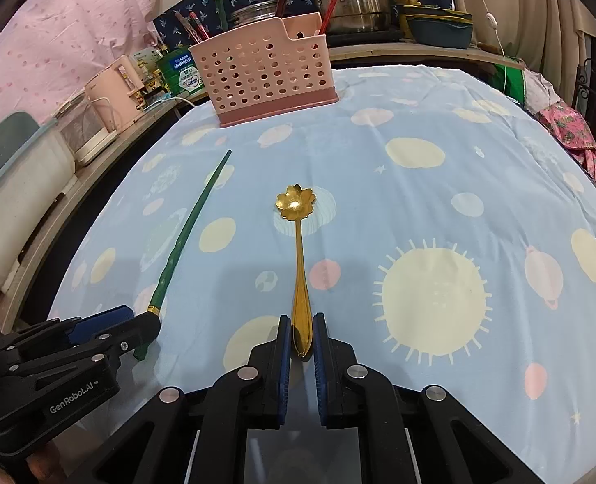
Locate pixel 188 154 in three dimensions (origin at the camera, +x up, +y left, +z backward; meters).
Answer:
(0.125, 0.153, -0.321)

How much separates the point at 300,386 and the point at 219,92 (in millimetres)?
376

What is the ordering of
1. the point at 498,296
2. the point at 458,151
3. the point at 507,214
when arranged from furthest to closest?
1. the point at 458,151
2. the point at 507,214
3. the point at 498,296

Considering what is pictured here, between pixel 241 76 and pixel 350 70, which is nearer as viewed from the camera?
pixel 241 76

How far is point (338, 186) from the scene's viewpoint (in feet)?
0.624

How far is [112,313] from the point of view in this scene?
14.3cm

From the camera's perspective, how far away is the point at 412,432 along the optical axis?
0.058 metres

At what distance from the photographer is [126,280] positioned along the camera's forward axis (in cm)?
19.1

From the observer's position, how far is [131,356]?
0.456ft

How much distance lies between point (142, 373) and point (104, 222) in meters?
0.265

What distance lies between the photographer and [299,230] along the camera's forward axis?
6.70 inches

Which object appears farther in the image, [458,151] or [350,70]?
[350,70]

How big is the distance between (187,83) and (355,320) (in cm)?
88.9

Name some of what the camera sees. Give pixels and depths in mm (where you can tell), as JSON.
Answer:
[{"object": "lidded dish", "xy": [436, 26]}, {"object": "chopstick", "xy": [186, 227], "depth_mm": 209}, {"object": "pink perforated utensil basket", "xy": [268, 83], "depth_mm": 304}, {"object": "gold spoon", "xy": [298, 247], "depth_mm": 160}]

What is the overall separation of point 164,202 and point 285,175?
0.474 feet

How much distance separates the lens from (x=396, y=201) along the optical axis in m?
0.165

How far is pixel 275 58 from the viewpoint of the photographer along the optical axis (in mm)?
276

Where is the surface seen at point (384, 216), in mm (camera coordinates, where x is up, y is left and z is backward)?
(17, -56, -159)
